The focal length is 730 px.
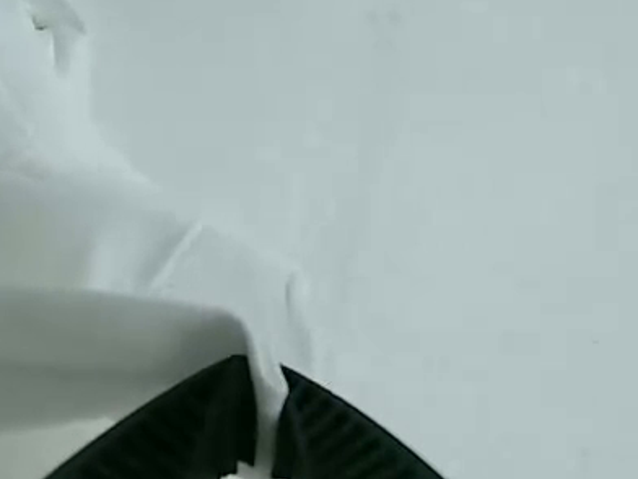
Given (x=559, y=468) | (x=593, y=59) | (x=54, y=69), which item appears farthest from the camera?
(x=593, y=59)

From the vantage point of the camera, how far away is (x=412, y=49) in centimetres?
32.0

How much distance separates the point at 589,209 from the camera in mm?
331

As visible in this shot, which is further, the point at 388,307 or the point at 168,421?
the point at 388,307

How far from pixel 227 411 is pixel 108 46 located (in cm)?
18.7

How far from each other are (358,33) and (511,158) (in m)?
0.09

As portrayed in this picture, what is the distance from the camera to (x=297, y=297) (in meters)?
0.26

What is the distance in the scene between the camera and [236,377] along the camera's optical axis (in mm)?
130

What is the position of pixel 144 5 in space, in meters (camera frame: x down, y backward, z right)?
(-0.088, -0.280, -0.066)

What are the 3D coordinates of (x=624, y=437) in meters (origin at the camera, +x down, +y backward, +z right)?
(0.082, -0.304, 0.126)

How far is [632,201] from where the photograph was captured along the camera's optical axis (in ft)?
1.12

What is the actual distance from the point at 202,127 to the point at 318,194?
50 mm

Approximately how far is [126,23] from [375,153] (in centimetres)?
10.7

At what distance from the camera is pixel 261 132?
0.28 metres

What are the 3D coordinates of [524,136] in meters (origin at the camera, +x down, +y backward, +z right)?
(-0.045, -0.330, 0.091)

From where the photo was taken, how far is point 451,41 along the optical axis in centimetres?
32.9

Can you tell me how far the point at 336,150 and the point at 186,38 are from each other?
2.81 inches

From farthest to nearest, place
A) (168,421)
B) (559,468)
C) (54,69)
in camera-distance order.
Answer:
(559,468) > (54,69) > (168,421)

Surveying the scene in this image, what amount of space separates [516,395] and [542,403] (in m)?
0.01

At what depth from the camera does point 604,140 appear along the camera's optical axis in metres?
0.34

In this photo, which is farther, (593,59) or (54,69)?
(593,59)

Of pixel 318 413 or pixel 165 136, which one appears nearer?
pixel 318 413

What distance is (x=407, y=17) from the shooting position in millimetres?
325
